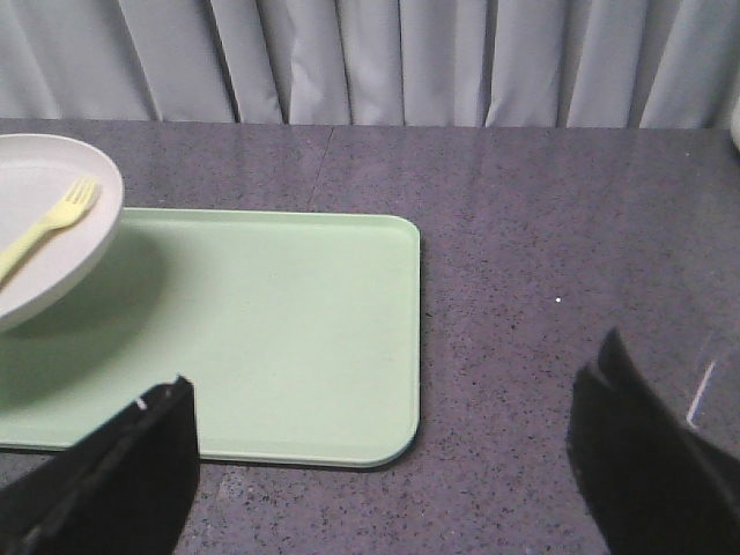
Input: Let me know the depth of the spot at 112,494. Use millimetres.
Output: Around 84 millimetres.
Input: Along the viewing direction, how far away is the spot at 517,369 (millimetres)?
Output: 403 millimetres or so.
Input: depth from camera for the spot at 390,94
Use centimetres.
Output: The camera is 72.0 centimetres from the spot at 390,94.
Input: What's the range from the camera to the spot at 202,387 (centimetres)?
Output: About 38.7 centimetres from the camera.
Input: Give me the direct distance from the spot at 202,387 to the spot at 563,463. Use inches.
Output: Roughly 9.3 inches.
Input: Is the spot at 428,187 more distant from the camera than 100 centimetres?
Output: no
